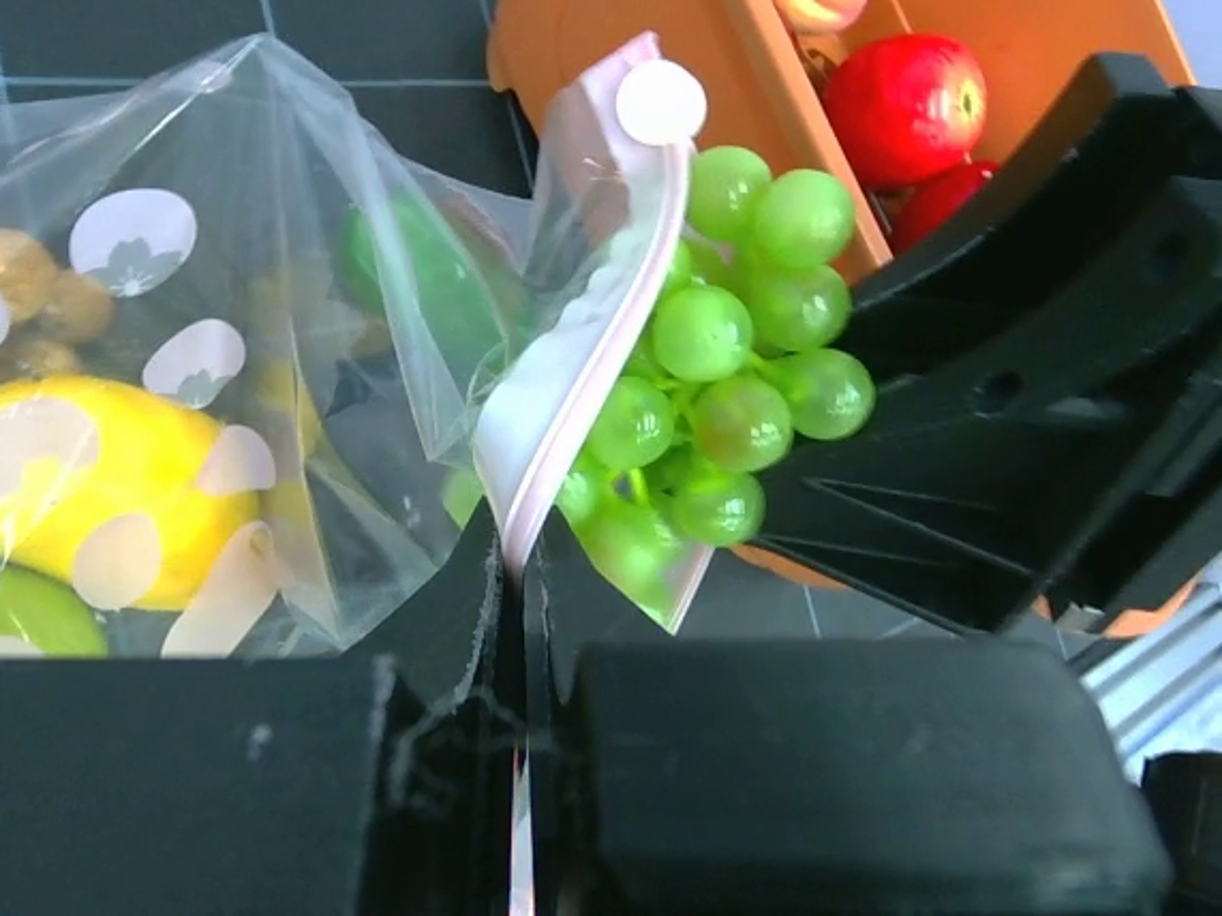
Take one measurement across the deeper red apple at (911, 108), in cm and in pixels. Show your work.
Physical size ≈ 7.4 cm
Edges: (879, 40), (940, 170)
Size in pixels = √((940 - 879)² + (170 - 40)²) = 144 px
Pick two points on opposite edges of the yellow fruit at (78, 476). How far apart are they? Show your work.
Physical size ≈ 6.5 cm
Edges: (45, 571), (113, 381)
Size in pixels = √((113 - 45)² + (571 - 381)²) = 202 px
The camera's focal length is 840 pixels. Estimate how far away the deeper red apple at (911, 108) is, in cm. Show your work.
Distance = focal length · physical size / size in pixels = 840 · 7.4 / 144 = 43.2 cm
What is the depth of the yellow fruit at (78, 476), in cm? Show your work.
Distance = focal length · physical size / size in pixels = 840 · 6.5 / 202 = 27.0 cm
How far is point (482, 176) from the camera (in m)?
0.392
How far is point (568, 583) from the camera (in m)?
0.104
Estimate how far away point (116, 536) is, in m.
0.267
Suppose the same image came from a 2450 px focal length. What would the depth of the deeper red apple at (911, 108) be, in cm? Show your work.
Distance = focal length · physical size / size in pixels = 2450 · 7.4 / 144 = 125.9 cm
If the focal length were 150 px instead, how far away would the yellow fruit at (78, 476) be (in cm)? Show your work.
Distance = focal length · physical size / size in pixels = 150 · 6.5 / 202 = 4.8 cm
